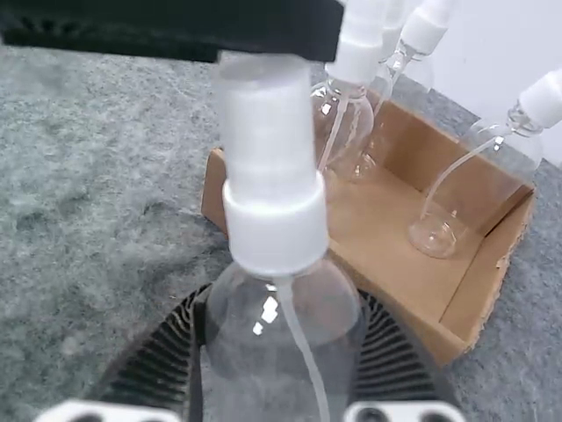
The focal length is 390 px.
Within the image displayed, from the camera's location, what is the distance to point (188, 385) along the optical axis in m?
0.087

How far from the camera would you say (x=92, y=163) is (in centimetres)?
25.4

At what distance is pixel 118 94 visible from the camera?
305 millimetres

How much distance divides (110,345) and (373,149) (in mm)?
216

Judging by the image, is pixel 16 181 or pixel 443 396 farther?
pixel 16 181

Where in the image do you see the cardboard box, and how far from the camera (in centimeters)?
[492, 265], 22.9 centimeters

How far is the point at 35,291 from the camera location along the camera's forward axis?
0.194 metres

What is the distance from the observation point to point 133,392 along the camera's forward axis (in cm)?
8.2

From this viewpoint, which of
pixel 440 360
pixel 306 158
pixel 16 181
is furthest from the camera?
pixel 16 181

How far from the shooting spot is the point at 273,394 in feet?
0.343

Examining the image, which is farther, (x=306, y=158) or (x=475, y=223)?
(x=475, y=223)

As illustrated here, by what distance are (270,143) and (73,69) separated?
12.08 inches

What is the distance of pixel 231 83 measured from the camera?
0.222ft

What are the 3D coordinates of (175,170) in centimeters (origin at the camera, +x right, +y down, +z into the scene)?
(-7.8, -2.8, 27.0)

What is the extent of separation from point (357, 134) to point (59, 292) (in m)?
0.167

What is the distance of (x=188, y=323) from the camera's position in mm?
108

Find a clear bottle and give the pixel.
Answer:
[279,321]

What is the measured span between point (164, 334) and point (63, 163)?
0.635 ft

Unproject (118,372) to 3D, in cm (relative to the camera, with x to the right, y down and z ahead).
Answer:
(-3.7, 3.5, 8.6)
